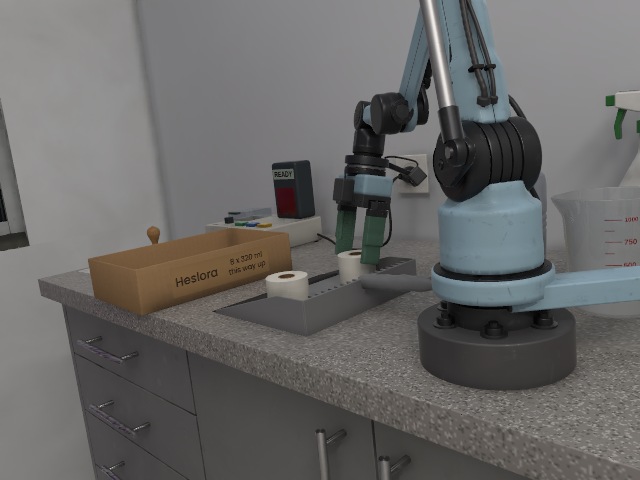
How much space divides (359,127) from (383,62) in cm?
43.3

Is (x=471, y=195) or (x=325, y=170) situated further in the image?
(x=325, y=170)

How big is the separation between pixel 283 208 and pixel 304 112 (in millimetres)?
266

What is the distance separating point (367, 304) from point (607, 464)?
42.0cm

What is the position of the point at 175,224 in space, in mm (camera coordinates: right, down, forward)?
(-522, -56, 2002)

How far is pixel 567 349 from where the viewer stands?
525 mm

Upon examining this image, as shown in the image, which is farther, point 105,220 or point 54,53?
point 105,220

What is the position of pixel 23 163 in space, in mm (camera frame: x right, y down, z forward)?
(-896, -231, 1674)

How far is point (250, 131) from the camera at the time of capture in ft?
5.235

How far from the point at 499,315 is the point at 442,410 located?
0.108 metres

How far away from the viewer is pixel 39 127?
1.699 metres

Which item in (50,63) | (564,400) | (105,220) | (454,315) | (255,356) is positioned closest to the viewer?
(564,400)

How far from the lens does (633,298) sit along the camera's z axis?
0.526 m

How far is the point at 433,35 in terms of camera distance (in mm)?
497

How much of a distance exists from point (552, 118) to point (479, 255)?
22.94 inches

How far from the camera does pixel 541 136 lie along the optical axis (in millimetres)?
1008

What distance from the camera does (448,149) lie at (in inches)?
19.29

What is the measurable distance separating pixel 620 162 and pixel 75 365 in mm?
1221

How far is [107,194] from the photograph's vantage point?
1861 millimetres

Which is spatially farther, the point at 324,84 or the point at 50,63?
the point at 50,63

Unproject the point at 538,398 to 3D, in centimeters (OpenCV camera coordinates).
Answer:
(19.5, 14.2, 49.5)

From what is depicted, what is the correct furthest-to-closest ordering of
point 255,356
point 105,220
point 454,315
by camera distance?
point 105,220 → point 255,356 → point 454,315

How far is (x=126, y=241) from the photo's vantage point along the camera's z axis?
191.7cm
